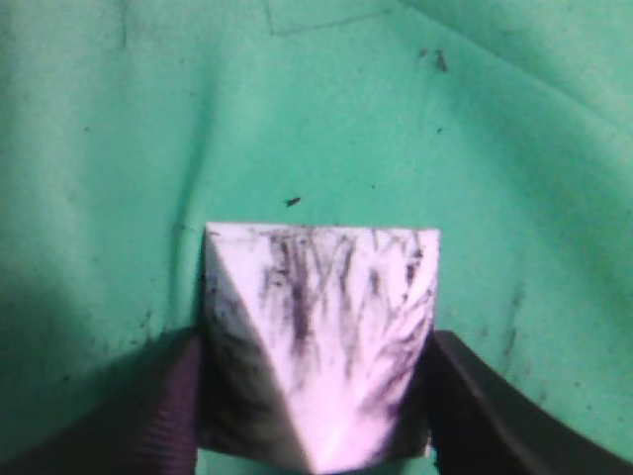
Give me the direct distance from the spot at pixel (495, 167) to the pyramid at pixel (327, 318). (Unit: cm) 5.8 cm
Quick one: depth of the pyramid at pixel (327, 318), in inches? 4.1 in
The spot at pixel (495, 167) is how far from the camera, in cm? 12.4 cm
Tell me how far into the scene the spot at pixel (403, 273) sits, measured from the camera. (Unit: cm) 11.1 cm
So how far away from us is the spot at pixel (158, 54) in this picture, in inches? 4.5 in
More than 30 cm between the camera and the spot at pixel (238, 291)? no
